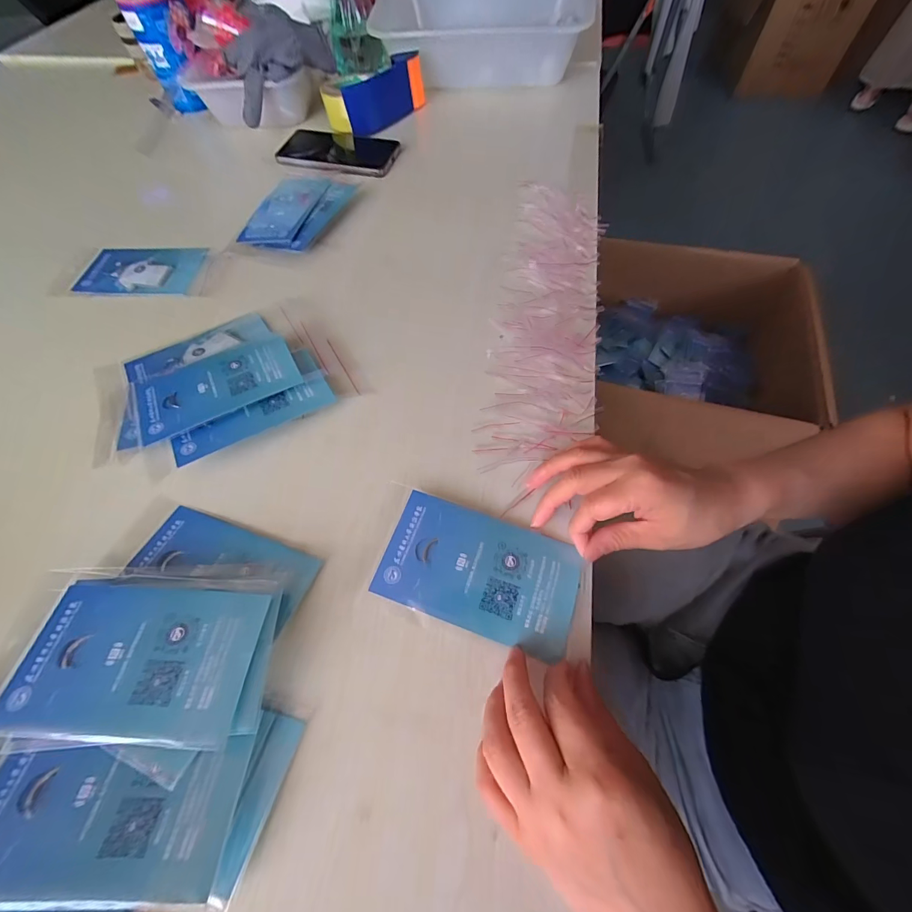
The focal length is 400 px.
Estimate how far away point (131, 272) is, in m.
0.465
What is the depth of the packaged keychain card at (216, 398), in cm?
36.0
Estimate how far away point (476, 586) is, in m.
0.280
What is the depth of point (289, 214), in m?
0.496
